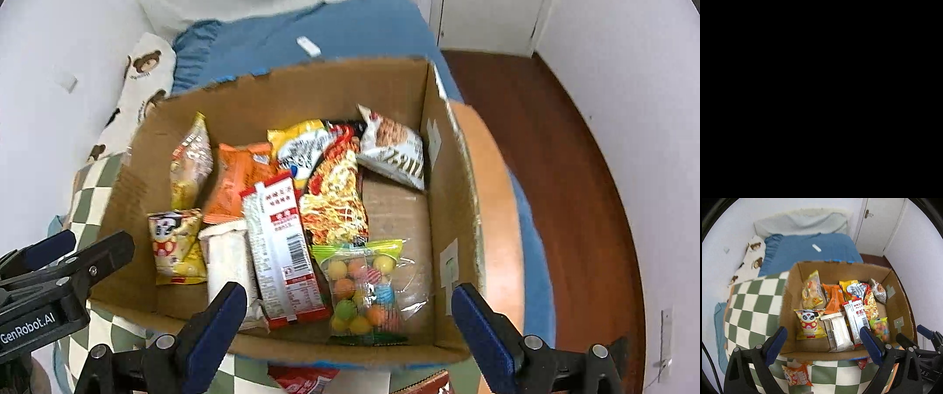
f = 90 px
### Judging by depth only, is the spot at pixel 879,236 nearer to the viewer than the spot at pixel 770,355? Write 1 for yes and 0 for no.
0

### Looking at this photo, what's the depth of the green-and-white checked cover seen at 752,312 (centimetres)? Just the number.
27.5

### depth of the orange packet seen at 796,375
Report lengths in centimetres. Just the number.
18.4

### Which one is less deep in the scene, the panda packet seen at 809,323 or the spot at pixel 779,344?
spot at pixel 779,344

